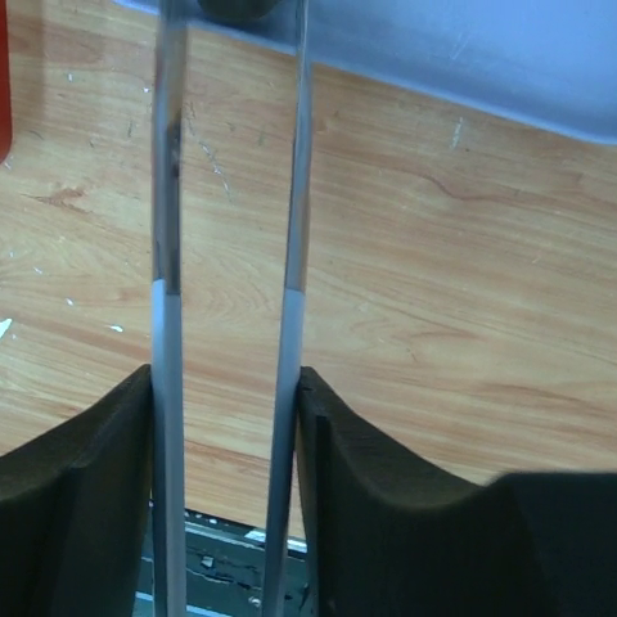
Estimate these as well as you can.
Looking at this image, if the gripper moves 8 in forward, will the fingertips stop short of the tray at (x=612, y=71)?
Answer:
No.
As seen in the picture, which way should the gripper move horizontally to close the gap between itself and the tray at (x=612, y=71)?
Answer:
Right.
